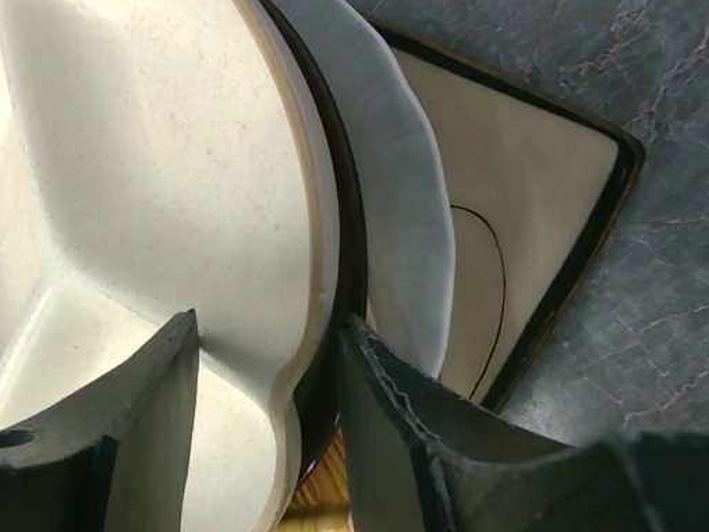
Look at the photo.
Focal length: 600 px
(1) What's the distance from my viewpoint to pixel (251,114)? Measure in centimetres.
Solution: 14 centimeters or so.
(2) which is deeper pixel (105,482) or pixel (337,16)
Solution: Pixel (337,16) lies farther out.
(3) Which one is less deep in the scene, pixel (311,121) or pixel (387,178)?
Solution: Pixel (311,121).
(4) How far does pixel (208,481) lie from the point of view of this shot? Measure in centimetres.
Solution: Maybe 16 centimeters.
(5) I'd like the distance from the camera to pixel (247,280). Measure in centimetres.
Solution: Estimated at 14 centimeters.
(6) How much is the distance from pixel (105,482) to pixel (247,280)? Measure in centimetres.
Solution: 9 centimeters
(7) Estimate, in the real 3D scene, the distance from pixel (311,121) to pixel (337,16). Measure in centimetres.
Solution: Close to 5 centimeters.
